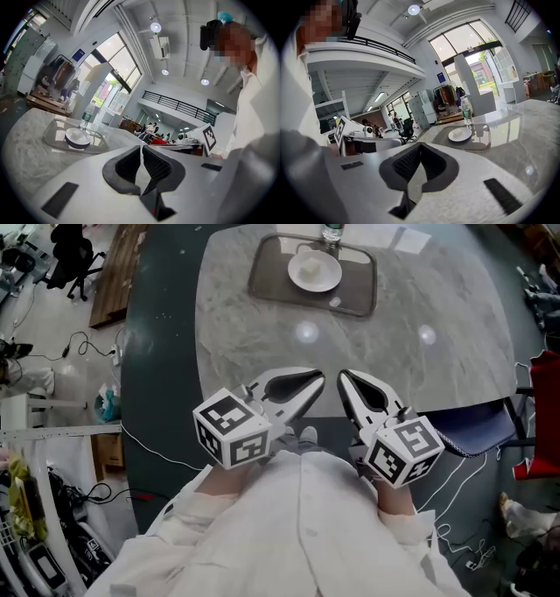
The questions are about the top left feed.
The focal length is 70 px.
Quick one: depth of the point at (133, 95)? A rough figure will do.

493 centimetres

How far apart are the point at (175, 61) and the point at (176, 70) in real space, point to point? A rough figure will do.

82 centimetres

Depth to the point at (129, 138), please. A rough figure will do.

78 centimetres

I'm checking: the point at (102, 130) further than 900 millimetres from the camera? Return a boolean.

False

